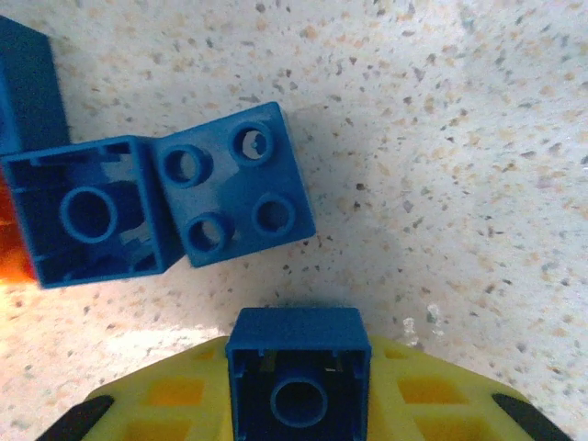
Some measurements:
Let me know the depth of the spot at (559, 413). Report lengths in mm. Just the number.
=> 109
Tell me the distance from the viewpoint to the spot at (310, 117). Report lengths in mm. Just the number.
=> 97
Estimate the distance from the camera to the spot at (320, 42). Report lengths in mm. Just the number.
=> 93
